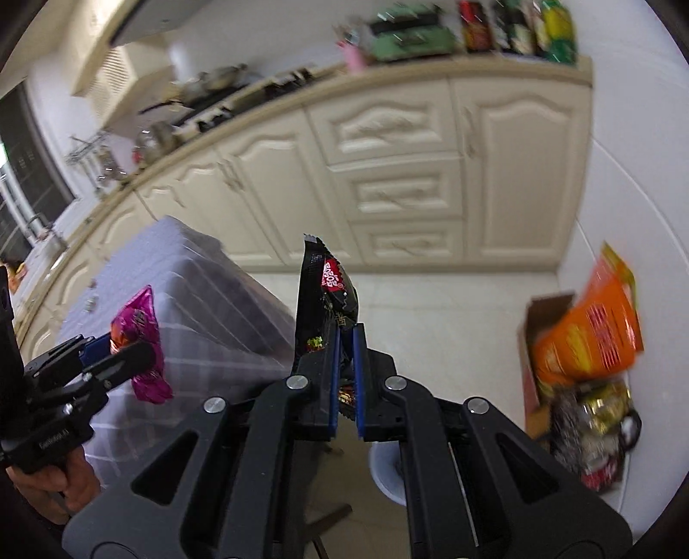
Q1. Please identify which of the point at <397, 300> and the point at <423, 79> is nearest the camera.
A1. point at <423, 79>

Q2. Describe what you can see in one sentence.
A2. My gripper is holding a dark, shiny packet in a kitchen with cream cabinets, while another gripper on the left holds a pink packet near a cloth-covered table and more packets sit by the wall on the right.

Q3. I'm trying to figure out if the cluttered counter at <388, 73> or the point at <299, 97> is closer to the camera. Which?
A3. cluttered counter at <388, 73>

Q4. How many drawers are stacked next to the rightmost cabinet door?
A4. Three drawers.

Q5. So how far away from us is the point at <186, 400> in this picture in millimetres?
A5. 223

